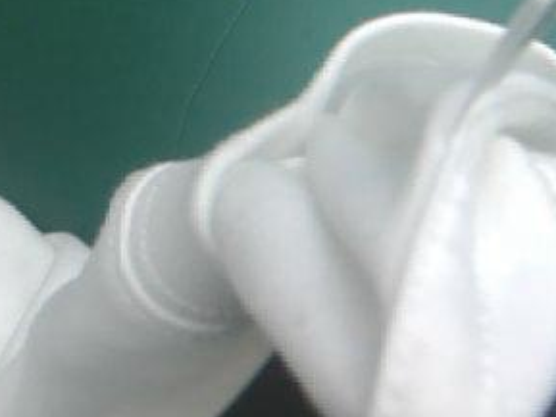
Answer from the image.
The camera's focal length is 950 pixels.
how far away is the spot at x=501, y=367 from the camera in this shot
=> 8.9 centimeters
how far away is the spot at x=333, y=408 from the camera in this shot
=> 8.5 centimeters
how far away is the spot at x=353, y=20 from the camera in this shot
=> 27.9 centimeters
